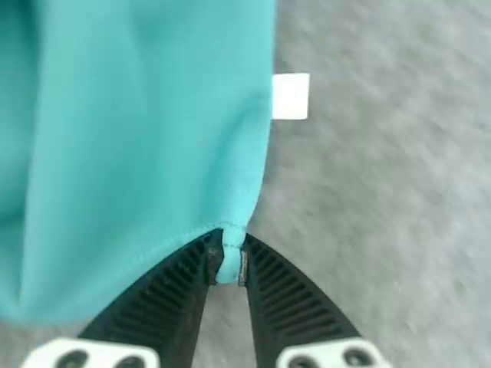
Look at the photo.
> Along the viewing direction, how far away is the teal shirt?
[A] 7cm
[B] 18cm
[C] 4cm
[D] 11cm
D
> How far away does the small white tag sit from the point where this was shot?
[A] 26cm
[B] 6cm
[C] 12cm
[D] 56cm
C
